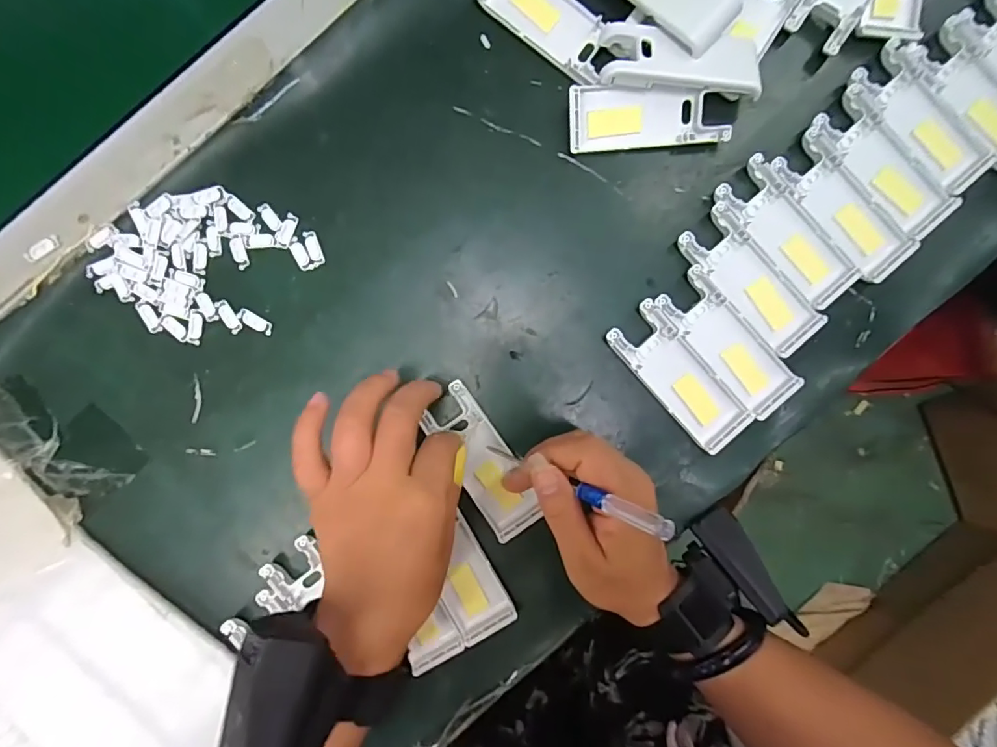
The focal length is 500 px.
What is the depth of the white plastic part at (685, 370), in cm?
33.6
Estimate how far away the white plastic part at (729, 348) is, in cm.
33.4
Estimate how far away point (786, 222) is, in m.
0.330
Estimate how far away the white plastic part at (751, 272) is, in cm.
33.5
